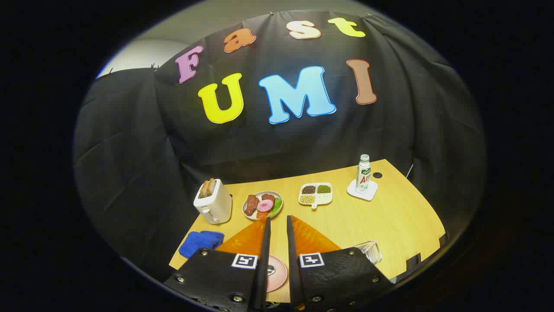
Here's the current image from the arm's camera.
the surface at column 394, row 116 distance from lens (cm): 60.9
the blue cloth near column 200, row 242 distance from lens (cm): 37.1
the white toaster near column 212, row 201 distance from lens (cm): 48.6
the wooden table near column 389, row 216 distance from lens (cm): 36.8
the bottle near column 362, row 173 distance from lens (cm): 51.1
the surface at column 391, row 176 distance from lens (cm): 57.5
